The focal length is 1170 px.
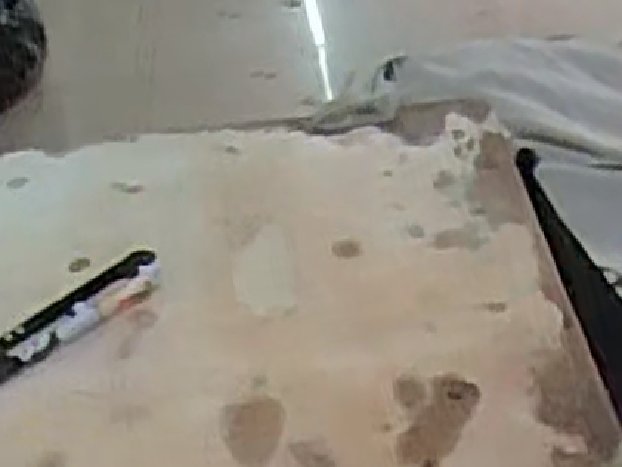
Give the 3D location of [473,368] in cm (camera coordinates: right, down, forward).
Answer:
(5.8, 4.8, 42.1)

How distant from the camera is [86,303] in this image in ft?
1.498

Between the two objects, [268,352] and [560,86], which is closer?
[268,352]

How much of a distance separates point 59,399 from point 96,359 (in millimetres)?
22

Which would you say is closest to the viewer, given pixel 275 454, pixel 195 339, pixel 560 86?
pixel 275 454

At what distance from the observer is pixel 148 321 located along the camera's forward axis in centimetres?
45.7

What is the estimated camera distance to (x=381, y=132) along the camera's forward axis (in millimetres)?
546

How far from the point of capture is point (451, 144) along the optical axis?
537 millimetres

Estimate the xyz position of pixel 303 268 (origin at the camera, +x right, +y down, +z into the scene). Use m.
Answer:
(-0.003, 0.014, 0.471)

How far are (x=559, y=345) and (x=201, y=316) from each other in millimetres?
135

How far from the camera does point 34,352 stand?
17.41 inches

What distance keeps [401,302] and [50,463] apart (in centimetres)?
14.2

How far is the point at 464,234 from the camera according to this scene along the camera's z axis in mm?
483

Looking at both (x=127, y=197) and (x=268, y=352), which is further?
(x=127, y=197)

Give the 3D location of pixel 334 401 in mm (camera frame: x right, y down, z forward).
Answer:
(8, 59, 412)

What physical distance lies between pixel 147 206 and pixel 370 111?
0.120 meters

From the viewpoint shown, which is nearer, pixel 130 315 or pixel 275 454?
pixel 275 454

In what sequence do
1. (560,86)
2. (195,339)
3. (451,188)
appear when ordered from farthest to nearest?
1. (560,86)
2. (451,188)
3. (195,339)

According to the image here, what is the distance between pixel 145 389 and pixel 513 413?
13.0 centimetres

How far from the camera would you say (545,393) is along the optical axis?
0.410 m

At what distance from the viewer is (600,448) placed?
0.386 meters

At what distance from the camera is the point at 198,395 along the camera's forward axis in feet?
1.369

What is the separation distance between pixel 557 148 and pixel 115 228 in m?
0.341
